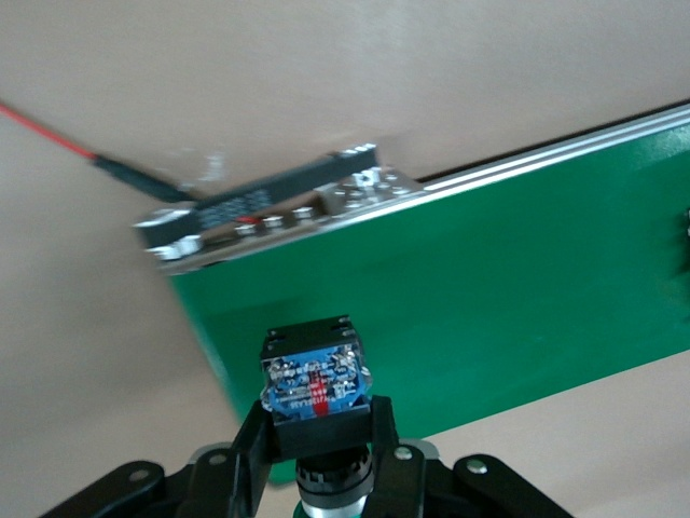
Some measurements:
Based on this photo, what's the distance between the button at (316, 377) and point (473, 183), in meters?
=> 0.124 m
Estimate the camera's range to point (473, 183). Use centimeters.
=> 20.4 cm
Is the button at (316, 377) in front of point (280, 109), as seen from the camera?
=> yes
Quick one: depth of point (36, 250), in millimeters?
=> 249 mm
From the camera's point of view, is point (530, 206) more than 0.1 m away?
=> yes
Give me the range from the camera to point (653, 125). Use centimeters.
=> 21.0 cm
